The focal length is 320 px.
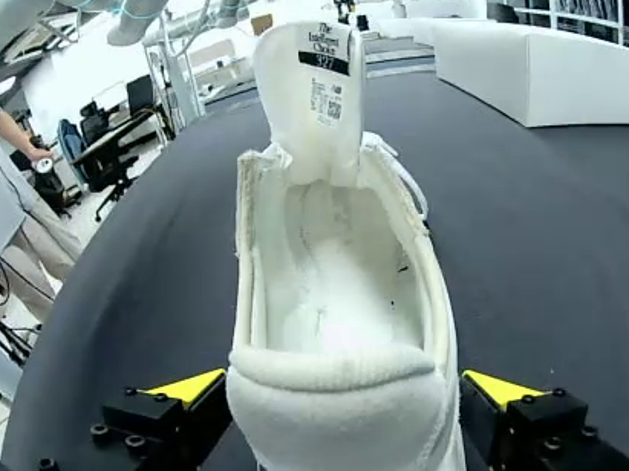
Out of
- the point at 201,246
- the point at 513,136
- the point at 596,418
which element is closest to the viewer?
the point at 596,418

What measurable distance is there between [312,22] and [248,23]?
4.457 m

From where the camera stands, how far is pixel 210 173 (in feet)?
1.527

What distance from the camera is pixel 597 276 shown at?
0.533 ft

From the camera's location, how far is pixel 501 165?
298 millimetres

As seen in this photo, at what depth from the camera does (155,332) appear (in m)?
0.232

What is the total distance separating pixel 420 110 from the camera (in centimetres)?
47.7

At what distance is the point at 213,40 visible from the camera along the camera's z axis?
12.474 ft

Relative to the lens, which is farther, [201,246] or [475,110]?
[475,110]

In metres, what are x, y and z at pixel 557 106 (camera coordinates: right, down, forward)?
(0.336, -0.194, 0.332)

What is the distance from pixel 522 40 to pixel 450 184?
0.815 ft

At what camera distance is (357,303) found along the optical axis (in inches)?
6.47

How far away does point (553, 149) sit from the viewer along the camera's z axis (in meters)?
0.306

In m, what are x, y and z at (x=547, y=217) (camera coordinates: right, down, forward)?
(0.196, -0.019, 0.222)

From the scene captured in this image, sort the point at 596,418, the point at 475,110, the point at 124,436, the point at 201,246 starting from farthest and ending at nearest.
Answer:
the point at 475,110 > the point at 201,246 > the point at 596,418 > the point at 124,436

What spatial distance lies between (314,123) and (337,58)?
3.8 cm

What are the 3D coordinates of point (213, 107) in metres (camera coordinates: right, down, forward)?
(-0.402, -0.503, 1.151)

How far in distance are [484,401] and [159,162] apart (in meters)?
0.698

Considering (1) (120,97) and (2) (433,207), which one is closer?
(2) (433,207)

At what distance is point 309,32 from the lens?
0.143m

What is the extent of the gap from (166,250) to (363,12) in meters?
3.978

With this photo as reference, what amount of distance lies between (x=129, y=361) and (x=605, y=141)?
2.013 ft
